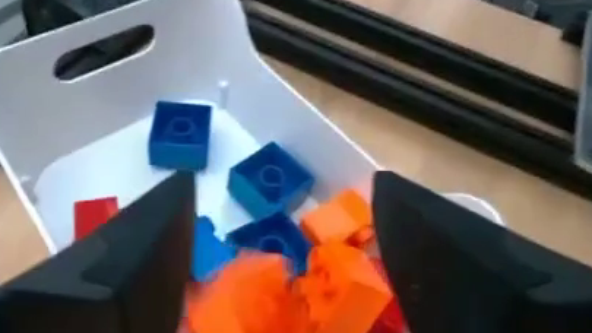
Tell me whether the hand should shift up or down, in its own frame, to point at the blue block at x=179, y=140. Down.
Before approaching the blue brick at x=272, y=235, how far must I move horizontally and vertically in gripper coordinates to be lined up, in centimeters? Right: 0.6 cm; down: 7.7 cm.
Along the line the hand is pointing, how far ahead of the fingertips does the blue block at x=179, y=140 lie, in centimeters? 14.8 cm.
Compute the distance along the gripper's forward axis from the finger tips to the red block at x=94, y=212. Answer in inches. 4.0 in.
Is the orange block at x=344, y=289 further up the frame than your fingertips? No.
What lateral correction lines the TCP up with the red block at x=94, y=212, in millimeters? Left: 81 mm.
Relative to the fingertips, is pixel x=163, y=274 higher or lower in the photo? Lower.
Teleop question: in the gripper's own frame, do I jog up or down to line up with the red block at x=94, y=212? Down.
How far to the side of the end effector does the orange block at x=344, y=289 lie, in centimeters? Right: 2.9 cm.
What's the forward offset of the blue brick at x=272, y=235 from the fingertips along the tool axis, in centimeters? 9.9 cm.
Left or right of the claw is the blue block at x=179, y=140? Left.
